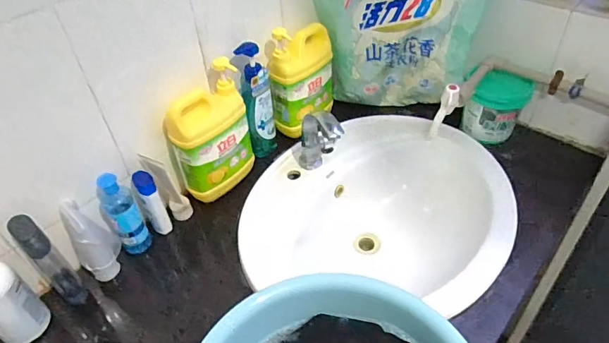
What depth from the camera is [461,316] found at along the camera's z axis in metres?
0.662

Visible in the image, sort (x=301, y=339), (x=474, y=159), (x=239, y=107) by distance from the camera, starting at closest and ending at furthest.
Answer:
1. (x=301, y=339)
2. (x=239, y=107)
3. (x=474, y=159)

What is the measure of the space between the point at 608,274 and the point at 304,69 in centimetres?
84.8

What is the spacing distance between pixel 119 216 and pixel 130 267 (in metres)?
0.125

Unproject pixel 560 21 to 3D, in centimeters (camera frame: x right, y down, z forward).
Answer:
(47.0, -27.6, 80.1)

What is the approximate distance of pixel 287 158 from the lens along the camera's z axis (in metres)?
0.889

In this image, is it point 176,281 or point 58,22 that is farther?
point 176,281

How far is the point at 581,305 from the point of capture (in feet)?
3.513

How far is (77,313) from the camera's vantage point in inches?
27.90

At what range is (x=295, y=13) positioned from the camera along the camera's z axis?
0.863 metres

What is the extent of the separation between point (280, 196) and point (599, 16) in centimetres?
65.3

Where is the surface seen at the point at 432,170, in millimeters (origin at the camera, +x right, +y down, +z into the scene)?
(262, -2, 889)

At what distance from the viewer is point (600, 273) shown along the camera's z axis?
103.0 cm

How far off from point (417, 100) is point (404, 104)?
34 mm

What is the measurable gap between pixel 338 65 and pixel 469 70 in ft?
0.899

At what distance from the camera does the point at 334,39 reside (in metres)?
0.931

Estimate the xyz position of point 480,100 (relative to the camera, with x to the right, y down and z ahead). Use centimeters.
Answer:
(34.6, -13.9, 85.7)

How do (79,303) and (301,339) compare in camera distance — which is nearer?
(301,339)

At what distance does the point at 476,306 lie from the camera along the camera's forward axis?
667 millimetres

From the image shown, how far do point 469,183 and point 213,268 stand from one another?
536 millimetres

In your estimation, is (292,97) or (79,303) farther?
(292,97)

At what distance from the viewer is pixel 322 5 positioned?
0.888 m

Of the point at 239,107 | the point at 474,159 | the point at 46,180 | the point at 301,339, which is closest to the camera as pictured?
the point at 301,339
